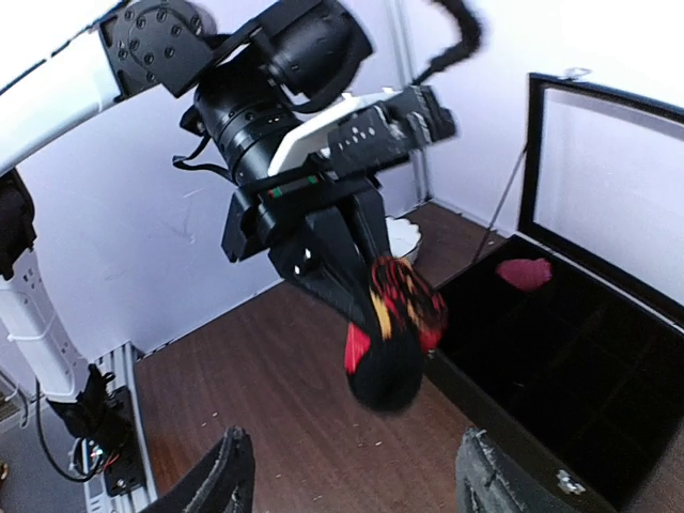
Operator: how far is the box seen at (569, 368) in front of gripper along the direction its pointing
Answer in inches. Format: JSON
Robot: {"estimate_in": 8.1}
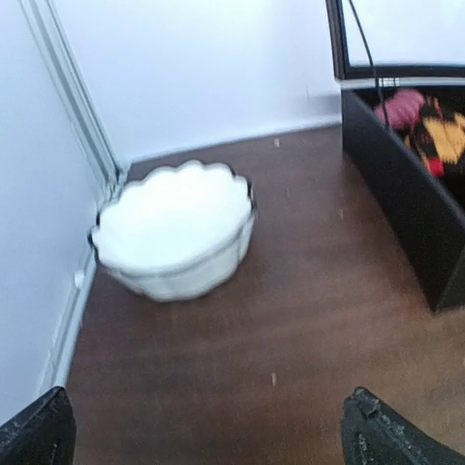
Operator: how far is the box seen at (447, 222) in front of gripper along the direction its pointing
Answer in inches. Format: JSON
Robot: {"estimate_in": 3.4}
